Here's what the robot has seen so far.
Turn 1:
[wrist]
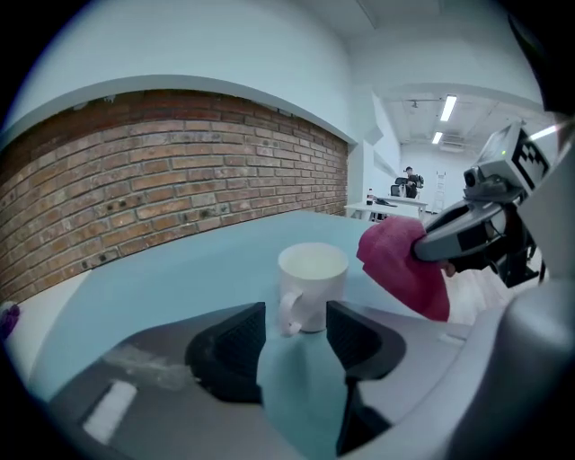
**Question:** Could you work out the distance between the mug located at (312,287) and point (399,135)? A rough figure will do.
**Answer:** 5854 mm

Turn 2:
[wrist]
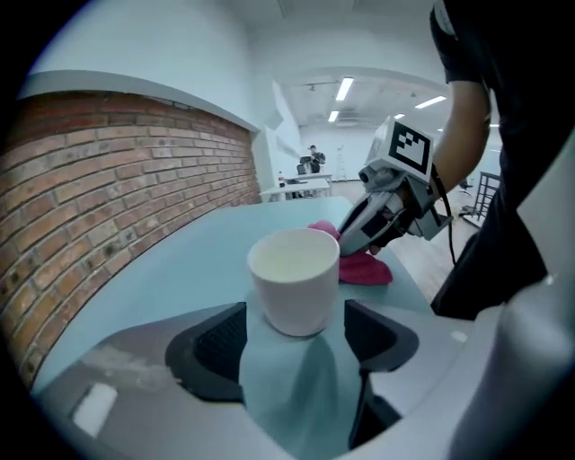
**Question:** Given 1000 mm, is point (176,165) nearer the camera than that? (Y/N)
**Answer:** Y

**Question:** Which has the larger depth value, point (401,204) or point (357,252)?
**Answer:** point (357,252)

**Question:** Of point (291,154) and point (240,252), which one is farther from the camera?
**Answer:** point (291,154)

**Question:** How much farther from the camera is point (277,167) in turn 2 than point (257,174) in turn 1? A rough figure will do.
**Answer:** 871 mm

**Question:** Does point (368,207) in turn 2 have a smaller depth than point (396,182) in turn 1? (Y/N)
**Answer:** Y

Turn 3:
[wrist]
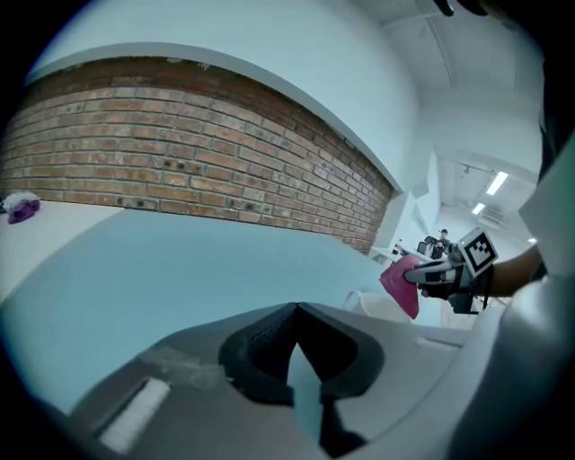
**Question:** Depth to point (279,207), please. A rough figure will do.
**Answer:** 727 mm

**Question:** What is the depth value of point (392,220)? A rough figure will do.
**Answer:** 1298 mm

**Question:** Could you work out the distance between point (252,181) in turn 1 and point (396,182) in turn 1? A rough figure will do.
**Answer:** 3266 mm

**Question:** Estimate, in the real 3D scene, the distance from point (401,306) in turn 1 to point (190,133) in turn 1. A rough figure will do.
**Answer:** 856 mm

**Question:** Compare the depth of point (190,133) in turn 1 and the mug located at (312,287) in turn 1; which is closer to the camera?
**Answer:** the mug located at (312,287) in turn 1

